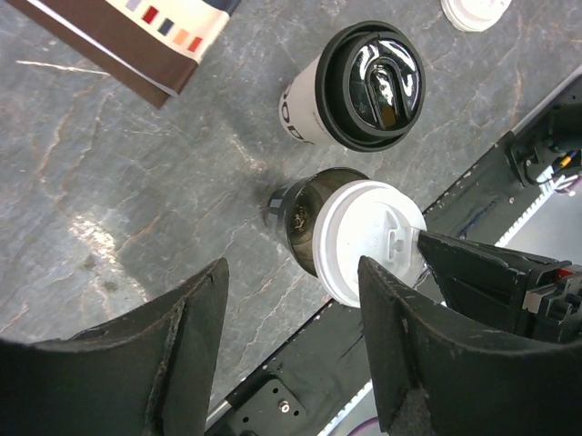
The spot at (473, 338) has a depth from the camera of 6.8 cm.
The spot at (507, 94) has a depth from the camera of 47.0 cm.
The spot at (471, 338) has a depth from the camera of 6.8 cm.
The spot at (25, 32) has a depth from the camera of 25.9 cm.
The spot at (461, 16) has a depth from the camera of 40.6 cm.
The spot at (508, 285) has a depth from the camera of 19.1 cm.
